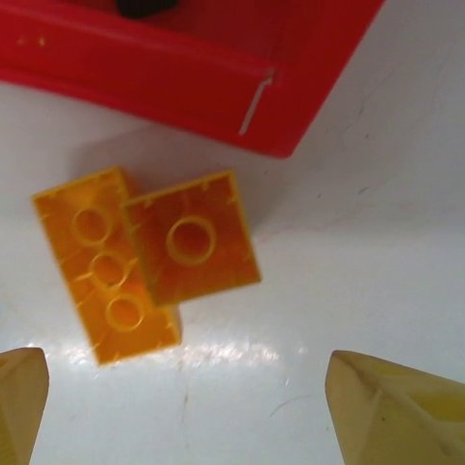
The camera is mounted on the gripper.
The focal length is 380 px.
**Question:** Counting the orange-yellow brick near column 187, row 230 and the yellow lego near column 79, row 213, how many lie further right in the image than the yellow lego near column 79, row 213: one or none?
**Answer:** one

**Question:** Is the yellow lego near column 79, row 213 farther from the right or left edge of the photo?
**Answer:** right

